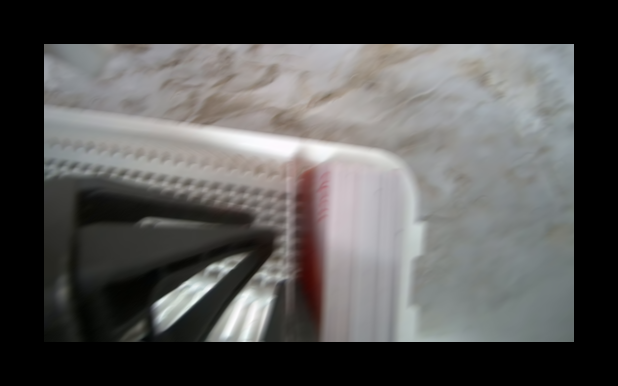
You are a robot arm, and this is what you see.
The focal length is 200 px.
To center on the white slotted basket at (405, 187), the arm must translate right.
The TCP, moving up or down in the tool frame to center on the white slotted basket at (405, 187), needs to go 50 mm up.
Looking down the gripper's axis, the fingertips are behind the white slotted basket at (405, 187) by 5 mm.
